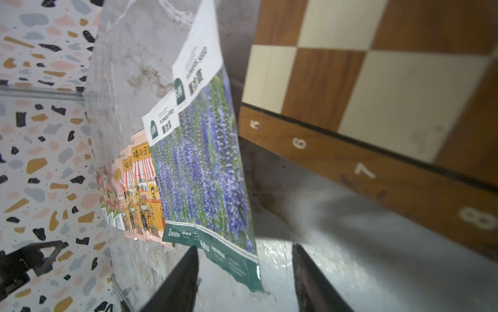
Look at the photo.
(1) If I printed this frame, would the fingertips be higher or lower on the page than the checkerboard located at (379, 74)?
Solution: Lower
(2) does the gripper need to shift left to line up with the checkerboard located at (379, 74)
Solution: No
